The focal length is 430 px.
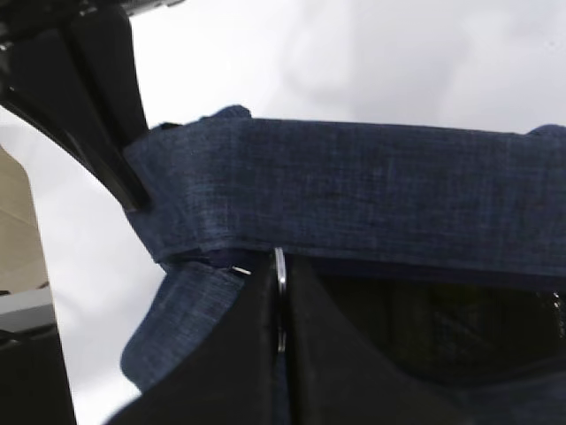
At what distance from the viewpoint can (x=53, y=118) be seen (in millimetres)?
175

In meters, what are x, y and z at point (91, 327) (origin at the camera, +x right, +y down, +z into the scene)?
(-0.163, 0.110, 0.368)

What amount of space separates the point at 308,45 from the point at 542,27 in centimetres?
20.5

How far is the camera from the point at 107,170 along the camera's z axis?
178 mm

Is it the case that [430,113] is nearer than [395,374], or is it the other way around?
[395,374]

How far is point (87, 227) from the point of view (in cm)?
39.6

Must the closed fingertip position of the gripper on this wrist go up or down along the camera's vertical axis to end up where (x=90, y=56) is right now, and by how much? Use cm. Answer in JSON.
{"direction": "up", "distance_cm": 8.2}

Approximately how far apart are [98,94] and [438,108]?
0.941 feet

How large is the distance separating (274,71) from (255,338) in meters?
0.36

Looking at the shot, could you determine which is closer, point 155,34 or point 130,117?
point 130,117

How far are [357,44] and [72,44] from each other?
29.2 cm

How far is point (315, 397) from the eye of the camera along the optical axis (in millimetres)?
61

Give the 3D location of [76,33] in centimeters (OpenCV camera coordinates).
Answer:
(-8.2, -6.5, 17.3)

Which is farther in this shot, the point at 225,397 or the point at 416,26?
the point at 416,26

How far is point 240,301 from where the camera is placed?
0.304 ft

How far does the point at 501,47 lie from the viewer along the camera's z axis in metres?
0.38

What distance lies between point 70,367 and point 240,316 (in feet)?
1.12

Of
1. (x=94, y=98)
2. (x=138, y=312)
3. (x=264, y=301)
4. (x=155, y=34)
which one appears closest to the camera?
(x=264, y=301)

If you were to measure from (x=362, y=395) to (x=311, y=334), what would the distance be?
0.065 ft

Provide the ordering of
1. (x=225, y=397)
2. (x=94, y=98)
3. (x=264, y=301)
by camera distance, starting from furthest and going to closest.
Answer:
1. (x=94, y=98)
2. (x=264, y=301)
3. (x=225, y=397)

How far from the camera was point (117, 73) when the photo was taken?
0.600 ft

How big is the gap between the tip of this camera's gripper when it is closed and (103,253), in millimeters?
310

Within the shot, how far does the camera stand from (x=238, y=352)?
7.4 cm

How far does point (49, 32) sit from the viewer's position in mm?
169

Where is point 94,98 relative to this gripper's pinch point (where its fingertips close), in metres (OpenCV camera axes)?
(-0.077, -0.065, 0.057)

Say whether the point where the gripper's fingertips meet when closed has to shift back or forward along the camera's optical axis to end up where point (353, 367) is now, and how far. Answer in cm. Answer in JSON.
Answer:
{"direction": "back", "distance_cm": 5.1}

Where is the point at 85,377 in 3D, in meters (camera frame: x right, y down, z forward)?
(-0.163, 0.147, 0.357)
